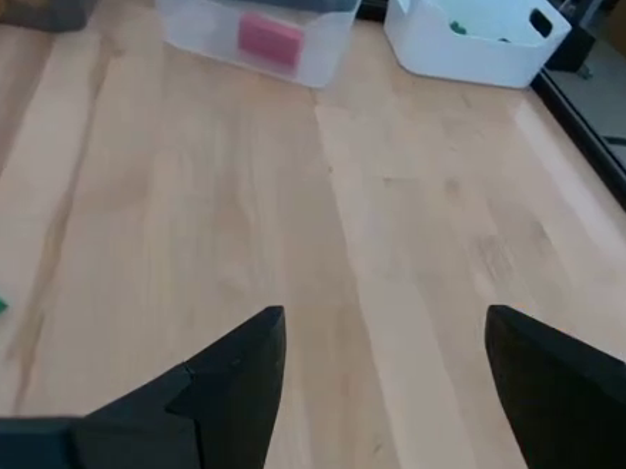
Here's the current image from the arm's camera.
* **measured depth of the spot at pixel (277, 240) (millimeters):** 317
* **the spot at pixel (310, 90)/the spot at pixel (253, 264) farther from lens:** spot at pixel (310, 90)
* **the spot at pixel (190, 342) range from camera (millimeters):** 256
